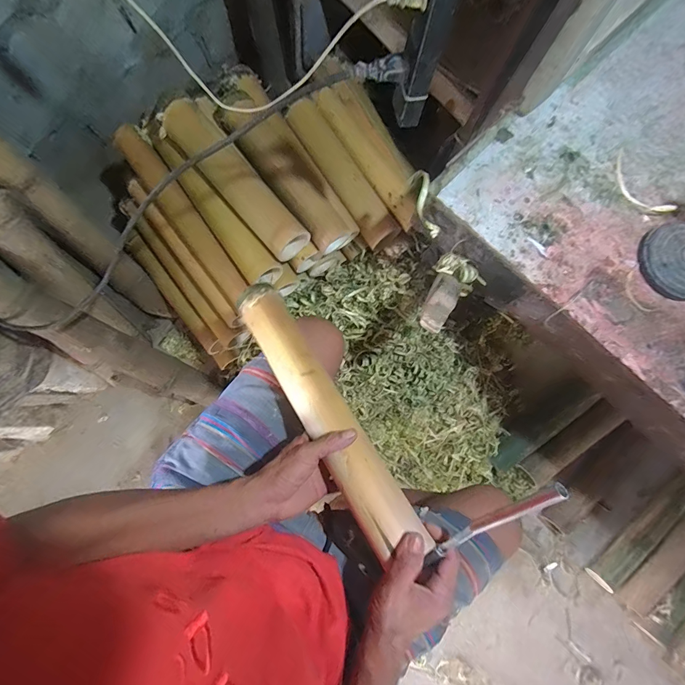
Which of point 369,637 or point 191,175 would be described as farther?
point 191,175

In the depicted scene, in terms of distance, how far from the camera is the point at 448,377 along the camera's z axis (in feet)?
2.71

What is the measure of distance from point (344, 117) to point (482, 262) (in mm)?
482

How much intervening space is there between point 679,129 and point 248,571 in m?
0.85

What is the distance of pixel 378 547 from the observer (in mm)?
384

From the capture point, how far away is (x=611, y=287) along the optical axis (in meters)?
0.49

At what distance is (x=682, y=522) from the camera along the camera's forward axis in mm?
859

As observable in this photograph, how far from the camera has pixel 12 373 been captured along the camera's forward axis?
65.2 centimetres

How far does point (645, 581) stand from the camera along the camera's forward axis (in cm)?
86.5

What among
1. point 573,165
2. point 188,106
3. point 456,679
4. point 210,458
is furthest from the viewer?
point 456,679

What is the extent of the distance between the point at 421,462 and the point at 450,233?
56.8cm

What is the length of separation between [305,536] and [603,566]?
2.819 feet

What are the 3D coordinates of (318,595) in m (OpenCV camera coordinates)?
(-0.027, 0.292, 0.413)

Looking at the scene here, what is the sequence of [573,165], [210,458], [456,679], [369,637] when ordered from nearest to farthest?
[369,637], [210,458], [573,165], [456,679]

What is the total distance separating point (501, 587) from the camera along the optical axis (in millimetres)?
908

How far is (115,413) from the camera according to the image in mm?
893

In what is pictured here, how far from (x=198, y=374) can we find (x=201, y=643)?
742 millimetres

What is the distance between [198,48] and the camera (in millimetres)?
987

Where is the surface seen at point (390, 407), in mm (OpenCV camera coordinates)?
(107, 146, 803)

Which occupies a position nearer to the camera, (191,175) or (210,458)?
(210,458)

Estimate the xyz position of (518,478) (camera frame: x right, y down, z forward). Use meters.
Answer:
(0.461, 0.356, 0.935)

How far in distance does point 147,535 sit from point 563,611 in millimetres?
1039

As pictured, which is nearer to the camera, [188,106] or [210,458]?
[210,458]
